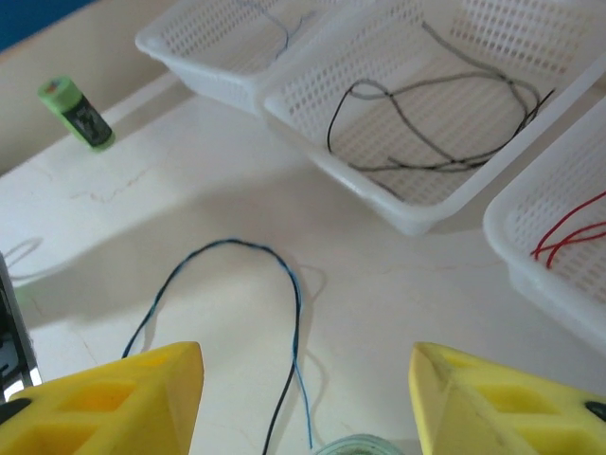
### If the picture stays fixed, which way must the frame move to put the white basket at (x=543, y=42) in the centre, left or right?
Right.

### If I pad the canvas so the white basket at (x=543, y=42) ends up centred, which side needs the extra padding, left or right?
Right.

